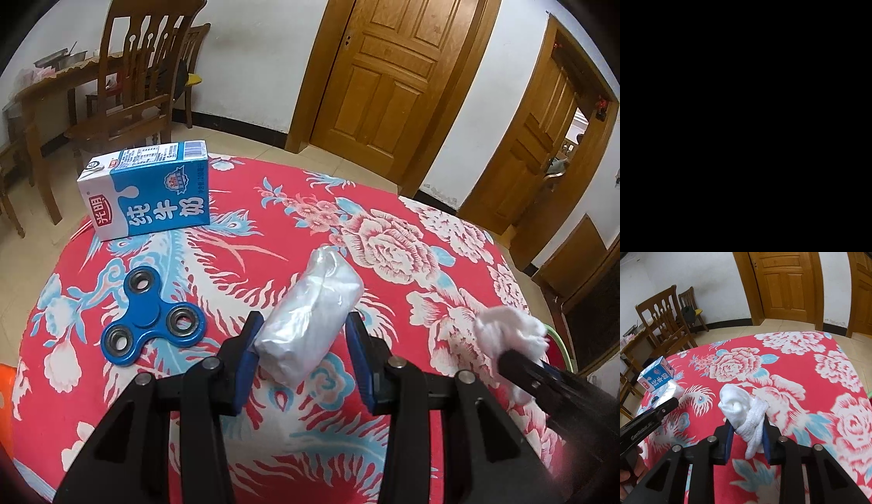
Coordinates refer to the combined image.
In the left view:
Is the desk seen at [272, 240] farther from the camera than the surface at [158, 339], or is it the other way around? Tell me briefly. Farther: the desk seen at [272, 240]
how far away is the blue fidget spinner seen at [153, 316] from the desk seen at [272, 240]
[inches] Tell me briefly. approx 4.4 inches
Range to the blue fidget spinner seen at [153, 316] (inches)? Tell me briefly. Roughly 4.6 inches from the viewpoint.
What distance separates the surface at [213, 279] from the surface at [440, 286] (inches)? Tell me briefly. 8.2 inches
